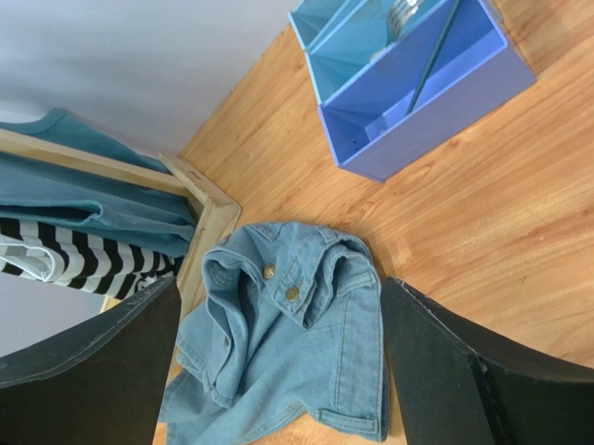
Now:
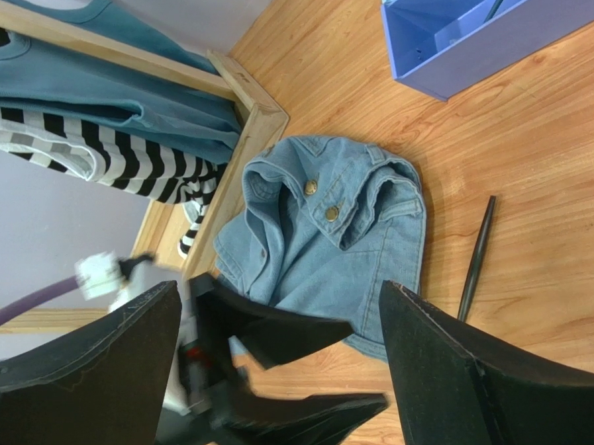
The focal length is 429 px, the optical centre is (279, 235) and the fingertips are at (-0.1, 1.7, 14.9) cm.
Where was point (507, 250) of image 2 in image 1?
[459, 309]
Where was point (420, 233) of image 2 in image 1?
[378, 303]
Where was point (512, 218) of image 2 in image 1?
[458, 279]
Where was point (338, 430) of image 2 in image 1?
out of view
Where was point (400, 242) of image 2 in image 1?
[361, 313]
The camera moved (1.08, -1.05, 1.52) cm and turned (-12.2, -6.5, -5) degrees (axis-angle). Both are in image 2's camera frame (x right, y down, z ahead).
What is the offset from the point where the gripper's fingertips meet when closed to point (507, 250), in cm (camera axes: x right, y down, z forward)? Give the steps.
In image 1: (459, 309)
Lens distortion: small
Corrected for the turn = (459, 309) rotated by (12.2, 6.5, 5) degrees = (512, 237)
Disparity in y = 237 - 250 = -13 px
Pixels from centre = 237 - 235 = 2 px
Depth = (focal length · move down - pixels from centre · move ahead) / disparity = (429 · (-1.05) - 2 · 1.52) / (-13) = (-450.45 - 3.04) / (-13) = -453.49 / (-13) = 34.9 cm
Right of the camera ≈ 18.8 cm
Down from the camera ≈ 1.2 cm
From the fingertips = (right, down, depth) - fingertips = (18.8, 1.2, 34.9) - (-0.1, 1.7, 14.9) = (18.9, -0.5, 20.0) cm
Would closing now pinch that exact spot? no
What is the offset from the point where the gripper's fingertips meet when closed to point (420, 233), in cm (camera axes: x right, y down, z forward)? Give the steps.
In image 1: (378, 303)
Lens distortion: small
Corrected for the turn = (378, 303) rotated by (12.2, 6.5, 5) degrees = (427, 222)
Disparity in y = 222 - 233 = -11 px
Pixels from centre = 222 - 235 = -13 px
Depth = (focal length · move down - pixels from centre · move ahead) / disparity = (429 · (-1.05) - (-13) · 1.52) / (-11) = (-450.45 - (-19.76)) / (-11) = -430.69 / (-11) = 39.2 cm
Right of the camera = (x - centre x) · depth / focal length = (420 - 279) · 39.2 / 429 = 12.9 cm
Down from the camera = (y - centre y) · depth / focal length = (233 - 235) · 39.2 / 429 = -0.2 cm
From the fingertips = (right, down, depth) - fingertips = (12.9, -0.2, 39.2) - (-0.1, 1.7, 14.9) = (13.0, -1.9, 24.3) cm
Would closing now pinch that exact spot? no
